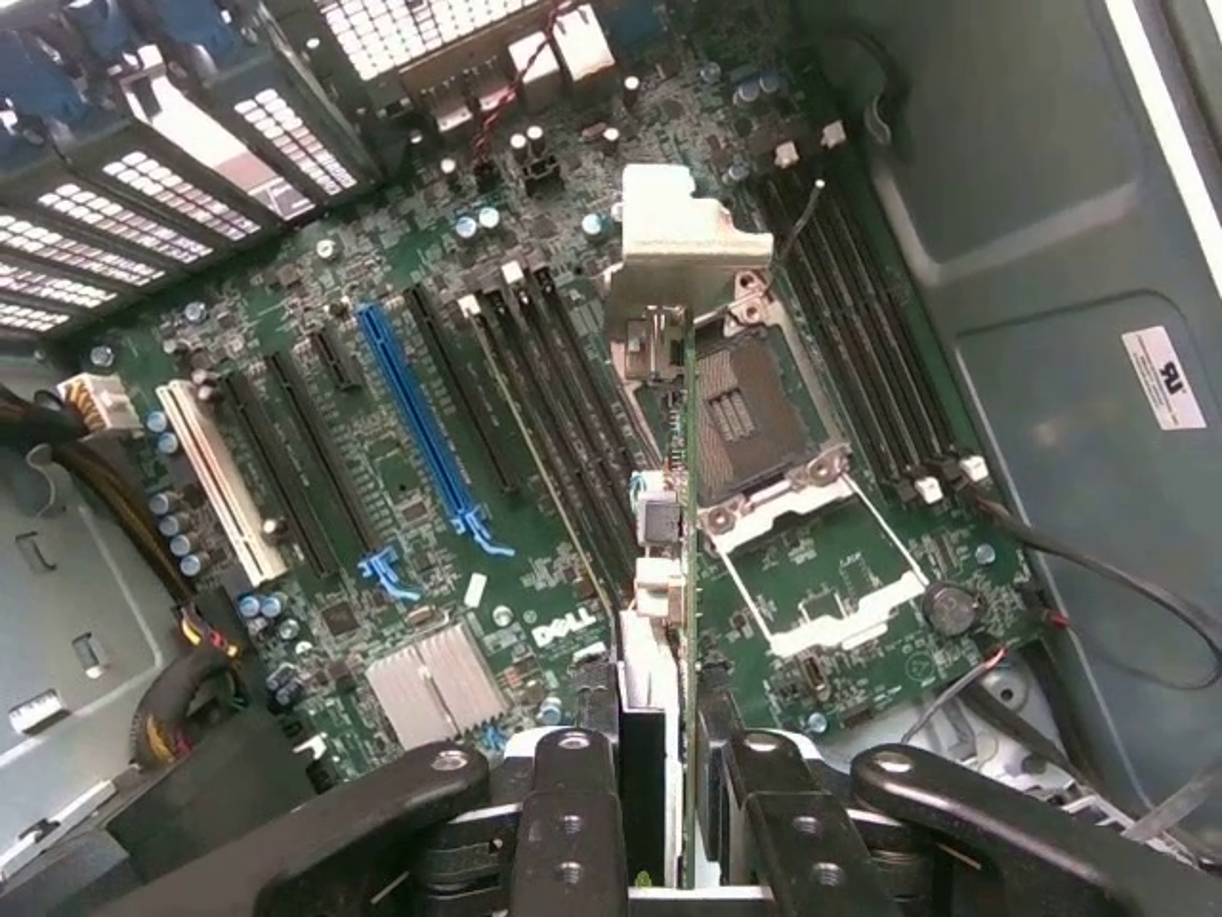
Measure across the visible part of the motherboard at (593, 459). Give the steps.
Actual size ≈ 30.8 cm
Edges: (239, 620), (921, 311)
Size in pixels = √((921 − 239)² + (620 − 311)²) = 749 px
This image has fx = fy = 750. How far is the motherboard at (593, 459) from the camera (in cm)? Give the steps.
Distance from the camera = focal length × actual size ÷ size in pixels = 750 × 30.8 ÷ 749 = 30.8 cm
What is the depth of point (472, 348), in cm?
30.4
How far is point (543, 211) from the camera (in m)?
0.303
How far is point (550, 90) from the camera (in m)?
0.286
